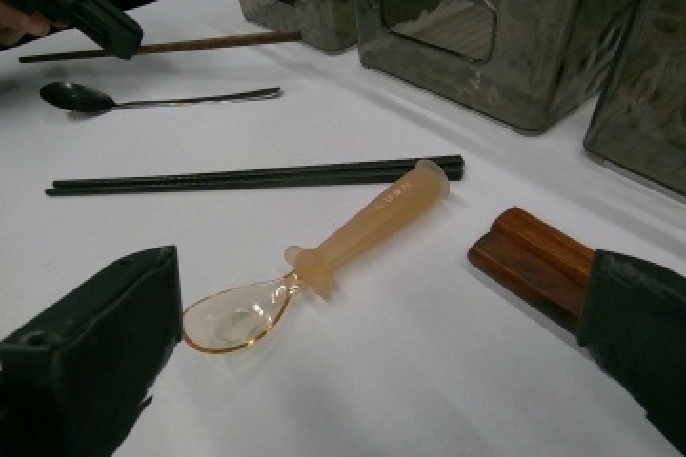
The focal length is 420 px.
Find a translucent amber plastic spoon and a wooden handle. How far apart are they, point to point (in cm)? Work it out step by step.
Translucent amber plastic spoon: pixel (231, 318), depth ≈ 16.7 cm
Wooden handle: pixel (526, 254), depth ≈ 15.7 cm
Difference in the image plane ≈ 11.8 cm
Depth difference = 16.7 − 15.7 = 1.0 cm
Straight-line distance = √(difference in the image plane² + depth difference²) = √(11.8² + 1.0²) = 11.8 cm
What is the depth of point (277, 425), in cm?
13.7
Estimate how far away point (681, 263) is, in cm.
15.4
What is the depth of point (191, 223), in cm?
21.2
